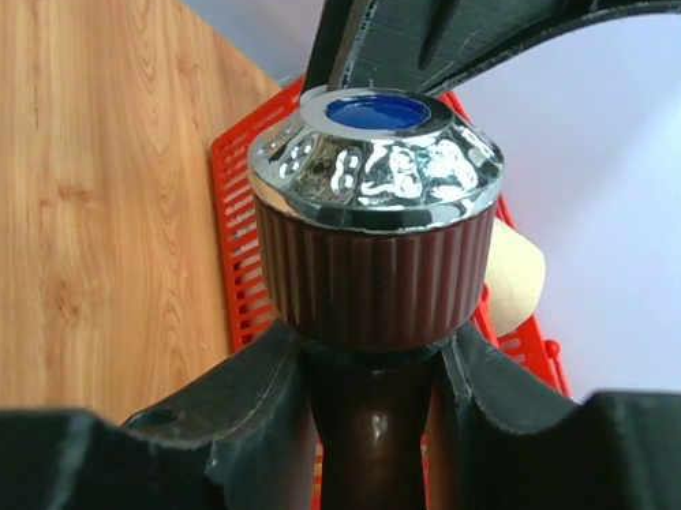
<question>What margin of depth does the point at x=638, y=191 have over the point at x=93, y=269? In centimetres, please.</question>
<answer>Something like 25.3cm.</answer>
